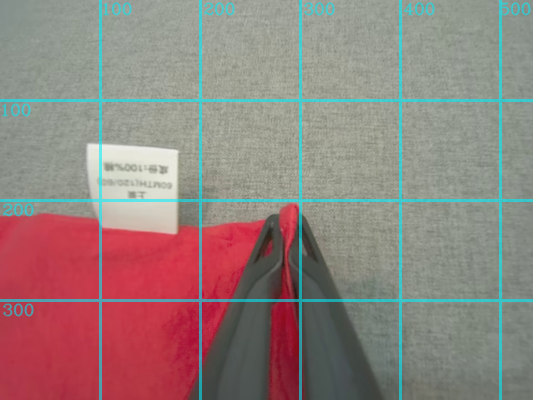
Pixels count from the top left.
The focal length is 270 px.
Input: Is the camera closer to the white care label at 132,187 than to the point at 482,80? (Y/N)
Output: Y
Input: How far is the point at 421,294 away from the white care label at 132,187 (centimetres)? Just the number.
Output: 10.6
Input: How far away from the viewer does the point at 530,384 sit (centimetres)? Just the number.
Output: 8.4
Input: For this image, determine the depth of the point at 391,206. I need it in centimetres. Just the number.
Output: 10.7
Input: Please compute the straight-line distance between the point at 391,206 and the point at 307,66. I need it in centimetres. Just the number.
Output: 8.0
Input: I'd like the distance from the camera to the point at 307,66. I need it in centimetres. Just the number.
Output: 13.5
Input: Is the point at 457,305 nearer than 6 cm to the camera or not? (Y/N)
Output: N
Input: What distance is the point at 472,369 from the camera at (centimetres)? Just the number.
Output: 8.7
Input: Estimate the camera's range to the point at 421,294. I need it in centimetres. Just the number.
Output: 9.6
